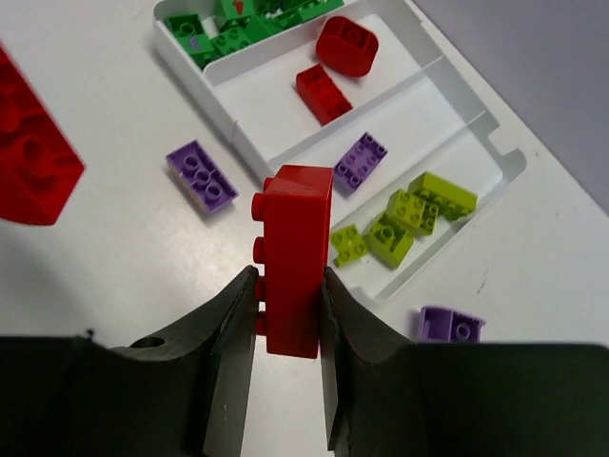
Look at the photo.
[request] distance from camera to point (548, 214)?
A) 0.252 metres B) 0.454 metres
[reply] B) 0.454 metres
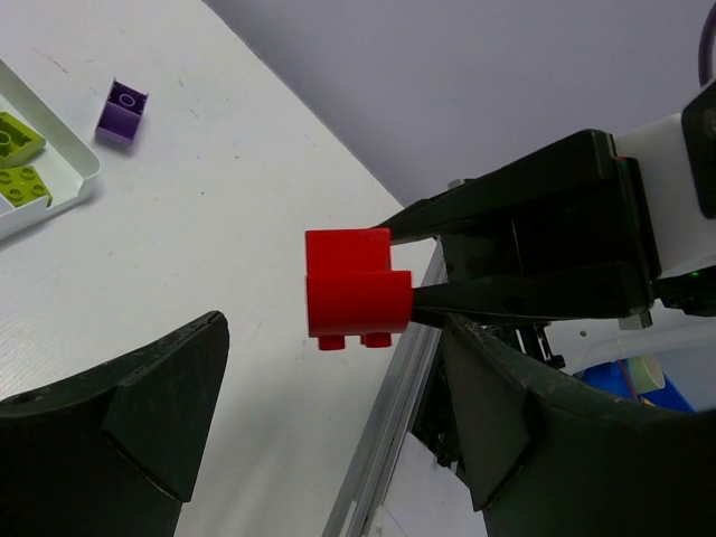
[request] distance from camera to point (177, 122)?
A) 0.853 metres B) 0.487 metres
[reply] B) 0.487 metres
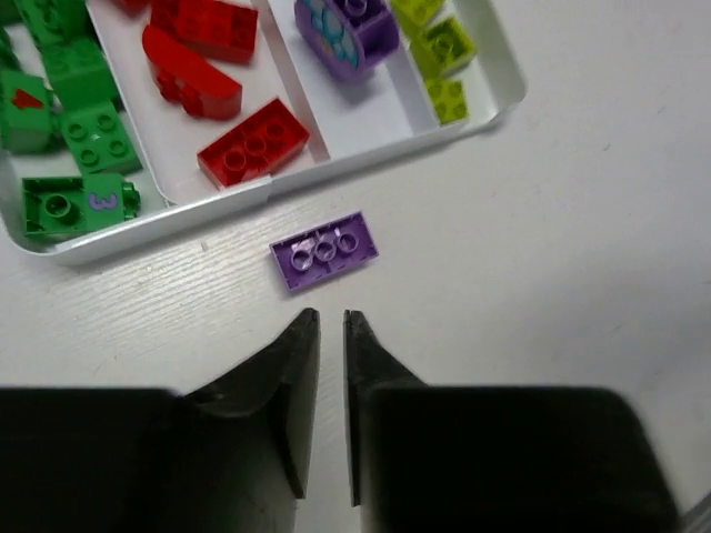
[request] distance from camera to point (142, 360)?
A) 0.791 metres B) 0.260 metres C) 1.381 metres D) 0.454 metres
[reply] B) 0.260 metres
